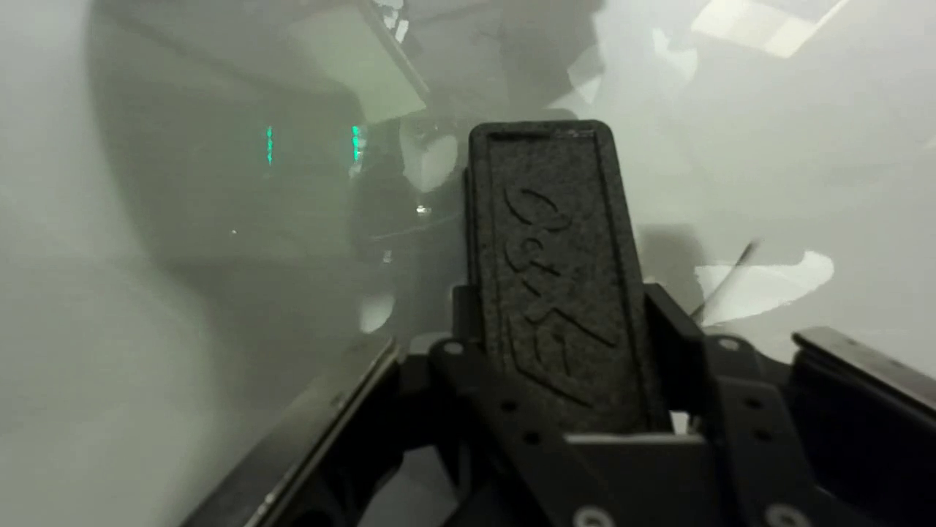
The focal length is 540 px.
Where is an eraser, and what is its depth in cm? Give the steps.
Position in the image: (553, 270)
Opposite edges: (480, 294), (639, 265)
Apparent size = sqrt((639 - 480)^2 + (294 - 265)^2) = 162 px
Actual size: about 4.7 cm
Depth = focal length * actual size / apparent size = 540 * 4.7 / 162 = 15.7 cm
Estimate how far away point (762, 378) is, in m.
0.11
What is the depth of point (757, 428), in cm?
8.9
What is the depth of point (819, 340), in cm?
12.2
